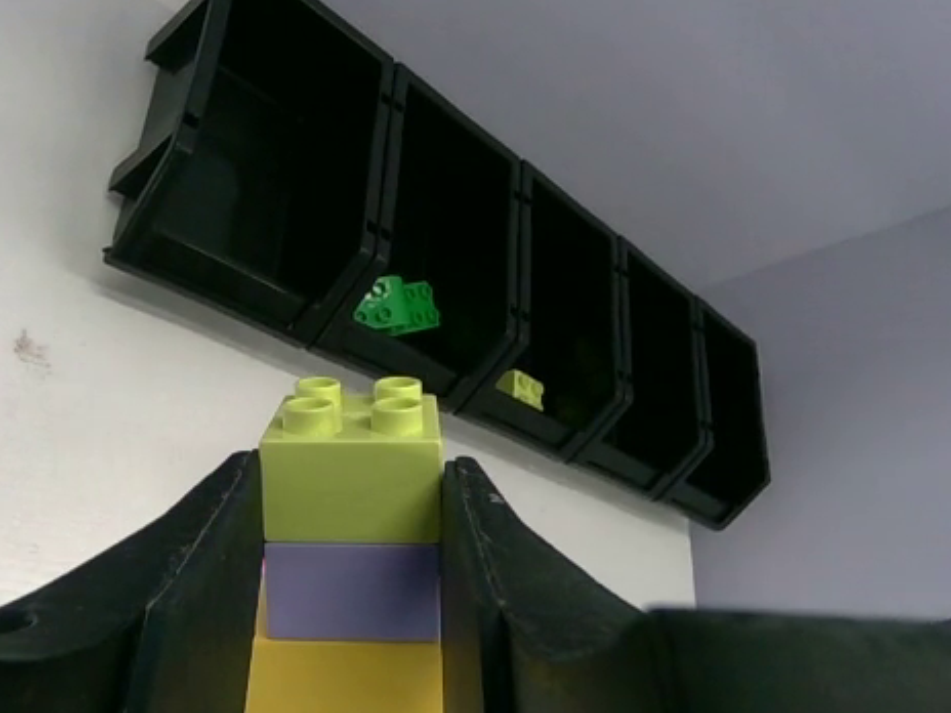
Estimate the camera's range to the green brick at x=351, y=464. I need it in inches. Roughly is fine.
5in.
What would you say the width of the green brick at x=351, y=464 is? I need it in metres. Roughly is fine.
0.03m.
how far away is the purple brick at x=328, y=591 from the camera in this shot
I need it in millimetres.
142mm.
